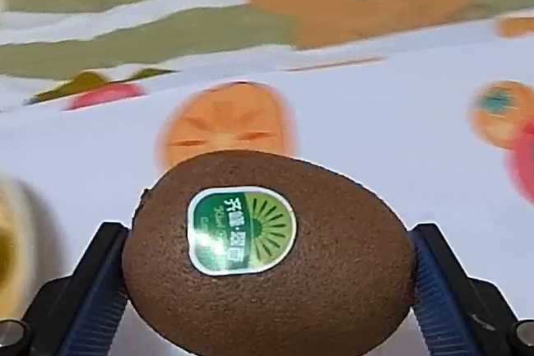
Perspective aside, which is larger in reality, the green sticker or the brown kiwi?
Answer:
brown kiwi
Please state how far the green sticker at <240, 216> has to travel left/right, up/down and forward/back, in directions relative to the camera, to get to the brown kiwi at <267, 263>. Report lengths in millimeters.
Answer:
right: 5, down: 8, back: 5
